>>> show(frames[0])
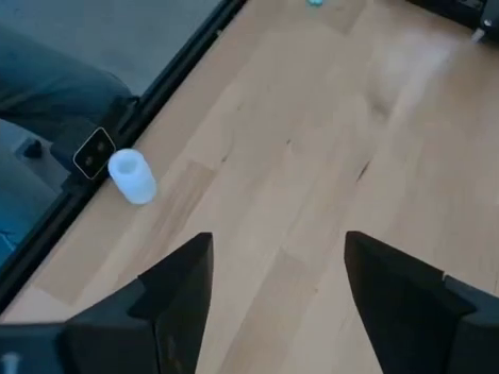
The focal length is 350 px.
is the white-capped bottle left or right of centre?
left

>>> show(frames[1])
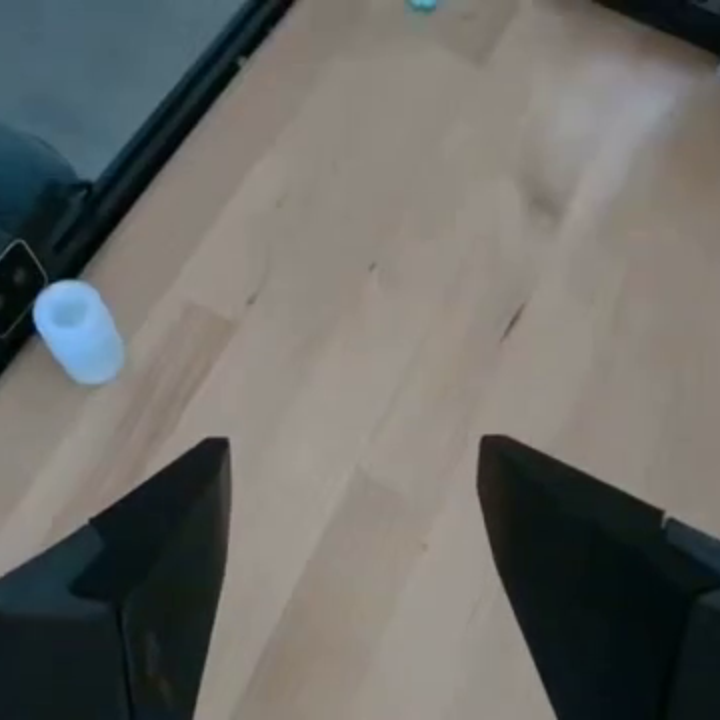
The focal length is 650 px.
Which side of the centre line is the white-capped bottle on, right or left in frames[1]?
left

